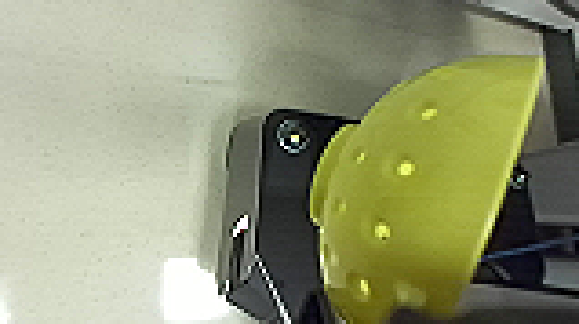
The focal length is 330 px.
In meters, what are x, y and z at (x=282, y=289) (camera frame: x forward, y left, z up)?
(0.474, 0.010, -0.183)

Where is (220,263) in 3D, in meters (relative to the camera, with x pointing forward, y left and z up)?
(0.629, 0.131, -0.193)

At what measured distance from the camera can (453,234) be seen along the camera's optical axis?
9.4 cm

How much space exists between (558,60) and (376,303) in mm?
1684

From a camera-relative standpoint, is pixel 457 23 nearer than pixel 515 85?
No

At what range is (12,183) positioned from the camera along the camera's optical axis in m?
0.688

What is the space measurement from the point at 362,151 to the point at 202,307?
2.461 feet

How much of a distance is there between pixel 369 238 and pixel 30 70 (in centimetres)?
88.1

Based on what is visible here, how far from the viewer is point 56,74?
74.1 centimetres

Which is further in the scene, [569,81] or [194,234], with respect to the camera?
[569,81]

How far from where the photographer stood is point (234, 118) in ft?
2.796

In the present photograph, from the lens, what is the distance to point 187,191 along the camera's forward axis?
786 millimetres

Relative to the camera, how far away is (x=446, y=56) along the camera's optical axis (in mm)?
1167

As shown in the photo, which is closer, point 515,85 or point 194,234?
point 515,85

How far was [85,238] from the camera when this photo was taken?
711 millimetres

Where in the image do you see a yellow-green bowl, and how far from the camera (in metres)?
(427, 187), 0.100 metres

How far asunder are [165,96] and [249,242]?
48.1 centimetres

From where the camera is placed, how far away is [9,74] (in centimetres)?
71.3
